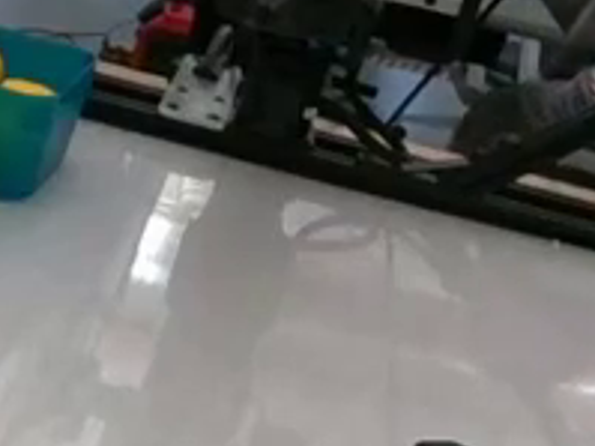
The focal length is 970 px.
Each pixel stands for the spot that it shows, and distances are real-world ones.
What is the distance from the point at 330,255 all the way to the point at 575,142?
21.6 centimetres

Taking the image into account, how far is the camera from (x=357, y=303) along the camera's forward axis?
0.557m

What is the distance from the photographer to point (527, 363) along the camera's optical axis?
54.6cm

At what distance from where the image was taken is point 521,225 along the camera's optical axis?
2.442 ft

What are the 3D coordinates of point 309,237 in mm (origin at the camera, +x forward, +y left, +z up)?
(626, -5, -10)

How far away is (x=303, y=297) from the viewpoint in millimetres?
541

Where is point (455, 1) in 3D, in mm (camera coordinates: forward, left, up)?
(566, -79, 116)

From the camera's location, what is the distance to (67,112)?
0.564 metres

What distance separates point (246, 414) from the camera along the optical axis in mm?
418

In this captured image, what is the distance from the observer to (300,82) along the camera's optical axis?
72.7 cm

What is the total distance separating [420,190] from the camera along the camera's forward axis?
0.738 meters

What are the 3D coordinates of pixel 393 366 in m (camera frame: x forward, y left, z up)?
(0.501, -0.045, -0.072)

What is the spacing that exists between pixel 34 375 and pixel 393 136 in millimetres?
438

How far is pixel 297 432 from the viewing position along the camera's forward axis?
418 mm

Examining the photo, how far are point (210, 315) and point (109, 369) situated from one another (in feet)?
0.277

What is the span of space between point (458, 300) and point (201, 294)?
0.553 feet
